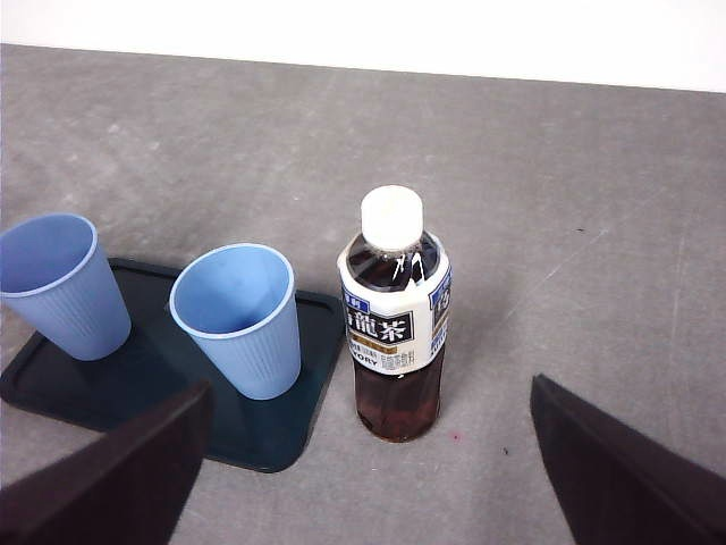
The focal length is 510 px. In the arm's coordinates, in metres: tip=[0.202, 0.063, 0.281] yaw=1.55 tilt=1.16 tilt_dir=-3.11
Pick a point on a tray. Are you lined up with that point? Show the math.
Tray: pixel (261, 436)
Where the gripper would land if lowered vertically: below the image
Gap right in the image ≈ -0.109 m
Gap up in the image ≈ 0.117 m
Image right, in the arm's axes = (cos(yaw), sin(yaw)) = (cos(1.55), sin(1.55)) = (0.021, 1.000)
Image up, in the arm's axes = (-sin(yaw), cos(yaw)) = (-1.000, 0.021)
Move = gap right × image right + gap up × image up = -0.109 × (0.021, 1.000) + 0.117 × (-1.000, 0.021) = (-0.119, -0.107) m
New position = tip + move = (0.202, 0.063) + (-0.119, -0.107) = (0.083, -0.044) m
Distance to move = √((-0.119)² + (-0.107)²) = 0.160 m
Lined up (within 0.02 m)? 0.160 ≥ 0.02, so no
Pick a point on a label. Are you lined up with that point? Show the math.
Label: pixel (397, 328)
Where the gripper would land if lowered vertically: below the image
Gap right in the image ≈ 0.001 m
Gap up in the image ≈ 0.105 m
Image right, in the arm's axes = (cos(yaw), sin(yaw)) = (cos(1.55), sin(1.55)) = (0.021, 1.000)
Image up, in the arm's axes = (-sin(yaw), cos(yaw)) = (-1.000, 0.021)
Move = gap right × image right + gap up × image up = 0.001 × (0.021, 1.000) + 0.105 × (-1.000, 0.021) = (-0.105, 0.003) m
New position = tip + move = (0.202, 0.063) + (-0.105, 0.003) = (0.097, 0.066) m
Distance to move = √((-0.105)² + 0.003²) = 0.105 m
Lined up (within 0.02 m)? 0.105 ≥ 0.02, so no
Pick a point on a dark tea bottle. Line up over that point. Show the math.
Dark tea bottle: pixel (394, 267)
Where the gripper would land if lowered vertically: below the image
Gap right in the image ≈ 0.002 m
Gap up in the image ≈ 0.117 m
Image right, in the arm's axes = (cos(yaw), sin(yaw)) = (cos(1.55), sin(1.55)) = (0.021, 1.000)
Image up, in the arm's axes = (-sin(yaw), cos(yaw)) = (-1.000, 0.021)
Move = gap right × image right + gap up × image up = 0.002 × (0.021, 1.000) + 0.117 × (-1.000, 0.021) = (-0.117, 0.004) m
New position = tip + move = (0.202, 0.063) + (-0.117, 0.004) = (0.085, 0.067) m
Distance to move = √((-0.117)² + 0.004²) = 0.117 m
Lined up before moving (within 0.02 m)? 0.117 ≥ 0.02, so no
